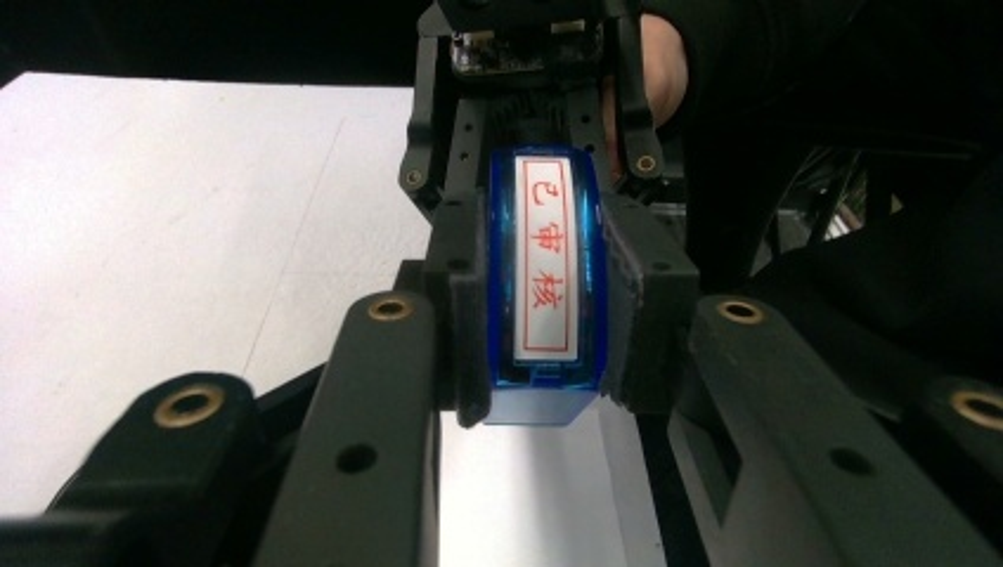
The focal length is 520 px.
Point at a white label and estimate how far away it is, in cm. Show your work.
Position in the image: (545, 194)
Opposite edges: (546, 157), (546, 360)
Span in pixels = 360 - 157 = 203 px
Physical span ~ 4.6 cm
Distance = focal length * physical span / span in pixels = 520 * 4.6 / 203 = 11.8 cm
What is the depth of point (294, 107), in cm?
44.7
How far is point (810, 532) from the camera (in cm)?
4.9
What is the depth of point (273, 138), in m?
0.41
